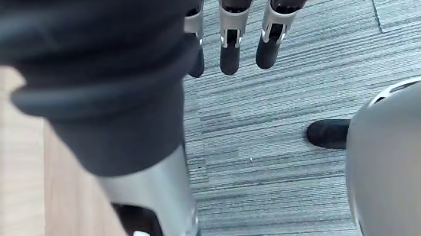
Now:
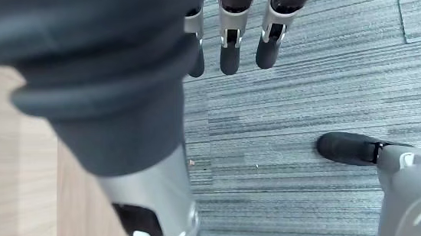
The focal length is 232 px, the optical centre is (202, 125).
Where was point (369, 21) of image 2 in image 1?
[346, 14]
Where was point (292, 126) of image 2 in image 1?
[282, 117]
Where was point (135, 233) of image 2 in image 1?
on the gripper
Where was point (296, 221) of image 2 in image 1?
[293, 210]
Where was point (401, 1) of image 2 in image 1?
out of view
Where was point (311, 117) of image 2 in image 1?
[299, 107]
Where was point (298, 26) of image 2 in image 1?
hidden
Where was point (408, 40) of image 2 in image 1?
[383, 29]
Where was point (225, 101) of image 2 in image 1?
[215, 98]
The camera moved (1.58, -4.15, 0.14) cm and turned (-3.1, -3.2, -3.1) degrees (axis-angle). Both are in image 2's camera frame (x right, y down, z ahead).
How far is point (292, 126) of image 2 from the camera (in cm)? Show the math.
Match in image 1: (282, 117)
Lens distortion: small
Without the rotation = (282, 117) rotated by (3.1, 3.2, 3.1) degrees = (298, 109)
Shift in y = 109 - 126 = -17 px
Pixels from centre = 109 - 125 = -16 px
Depth = (focal length * move down - pixels from centre * move ahead) / shift = (232 * (-4.15) - (-16) * 0.14) / (-17) = (-962.8 - (-2.24)) / (-17) = -960.56 / (-17) = 56.5 cm
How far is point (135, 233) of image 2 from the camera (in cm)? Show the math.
Match in image 1: it moves with the camera, so can't triangulate
Estimated depth ~ 6.8 cm
